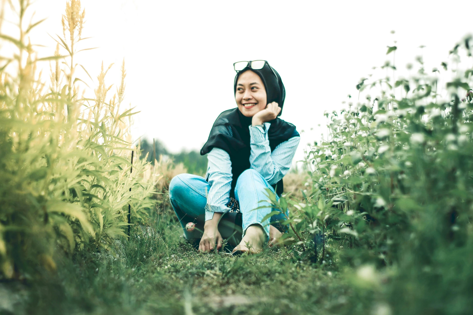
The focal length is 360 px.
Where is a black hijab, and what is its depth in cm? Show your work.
Position in the image: (239, 128)
Endpoints: (230, 195), (278, 74)
Size in pixels = sqrt((278 - 230)^2 + (195 - 74)^2) = 130 px
True size ≈ 55.6 cm
Distance from the camera = focal length * true size / size in pixels = 360 * 55.6 / 130 = 154.0 cm
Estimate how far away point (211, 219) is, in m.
1.30
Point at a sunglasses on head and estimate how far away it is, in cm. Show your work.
Position in the image: (249, 64)
Endpoints: (233, 66), (268, 63)
Size in pixels = sqrt((268 - 233)^2 + (66 - 63)^2) = 35 px
True size ≈ 14.8 cm
Distance from the camera = focal length * true size / size in pixels = 360 * 14.8 / 35 = 152.2 cm
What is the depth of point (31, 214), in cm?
79.5
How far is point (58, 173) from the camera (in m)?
0.88
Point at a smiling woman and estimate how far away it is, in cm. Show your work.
Position in the image: (240, 168)
Endpoints: (216, 247), (271, 67)
Size in pixels = sqrt((271 - 216)^2 + (247 - 67)^2) = 188 px
True size ≈ 76.2 cm
Distance from the camera = focal length * true size / size in pixels = 360 * 76.2 / 188 = 145.9 cm
